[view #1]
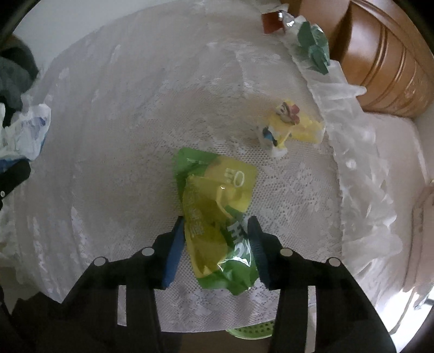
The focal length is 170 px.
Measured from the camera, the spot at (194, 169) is one hundred twenty-six millimetres away.
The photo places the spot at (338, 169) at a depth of one hundred forty-seven millimetres.
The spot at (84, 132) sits one hundred sixty millimetres from the camera.
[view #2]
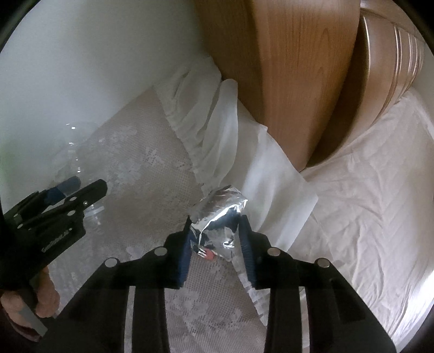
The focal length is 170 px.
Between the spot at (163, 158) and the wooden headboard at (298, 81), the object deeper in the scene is the spot at (163, 158).
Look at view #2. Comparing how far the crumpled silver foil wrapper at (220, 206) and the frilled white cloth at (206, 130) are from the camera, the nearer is the crumpled silver foil wrapper.
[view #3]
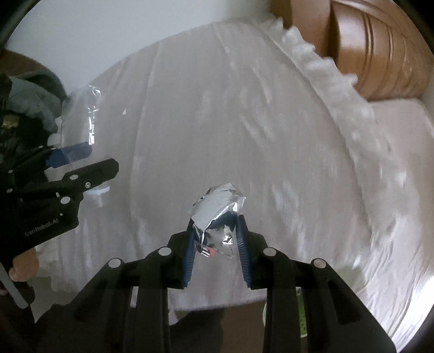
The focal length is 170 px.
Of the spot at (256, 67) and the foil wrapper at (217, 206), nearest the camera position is the foil wrapper at (217, 206).
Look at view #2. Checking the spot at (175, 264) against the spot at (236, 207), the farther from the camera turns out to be the spot at (236, 207).
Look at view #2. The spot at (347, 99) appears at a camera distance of one hundred fifty-three millimetres.
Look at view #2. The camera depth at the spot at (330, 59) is ninety-nine millimetres.
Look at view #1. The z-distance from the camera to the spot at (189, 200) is one hundred fourteen millimetres.
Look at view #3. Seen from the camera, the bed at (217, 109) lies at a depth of two hundred twenty-two millimetres.
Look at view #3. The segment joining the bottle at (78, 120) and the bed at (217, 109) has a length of three hundred seventy-one millimetres.
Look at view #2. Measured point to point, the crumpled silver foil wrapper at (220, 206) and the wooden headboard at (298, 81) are one hundred twenty-six millimetres apart.
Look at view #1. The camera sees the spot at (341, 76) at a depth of one hundred sixty-two millimetres.
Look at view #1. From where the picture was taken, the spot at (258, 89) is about one hundred sixty-five millimetres away.
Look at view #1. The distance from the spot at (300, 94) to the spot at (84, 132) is two hundred seventy-two millimetres.
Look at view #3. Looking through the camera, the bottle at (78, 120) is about three hundred five millimetres away.
